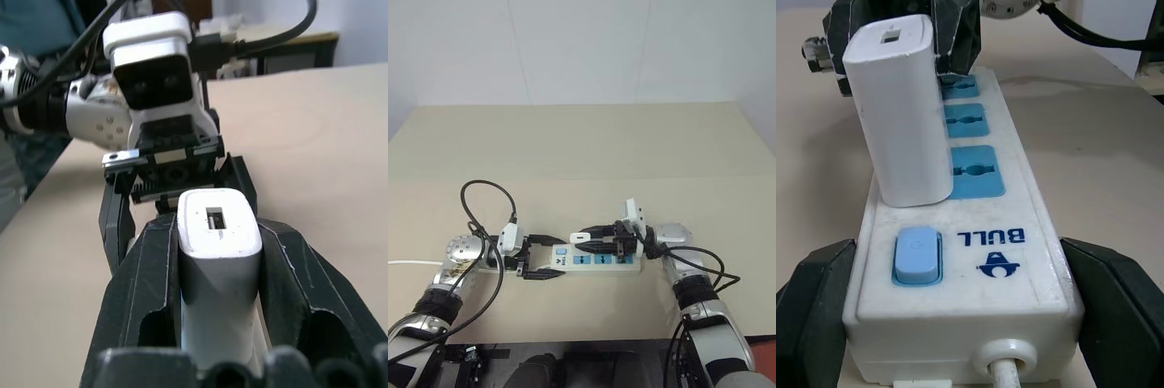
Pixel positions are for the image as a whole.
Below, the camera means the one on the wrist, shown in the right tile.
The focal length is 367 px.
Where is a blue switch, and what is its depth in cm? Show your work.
Location: (917, 258)
Opposite edges: (894, 255), (939, 255)
Span in pixels = 939 - 894 = 45 px
Physical span ≈ 1.1 cm
Depth = focal length * physical span / span in pixels = 367 * 1.1 / 45 = 9.0 cm
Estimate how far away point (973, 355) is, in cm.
9.0
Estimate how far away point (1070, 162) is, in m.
0.181
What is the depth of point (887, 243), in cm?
10.0
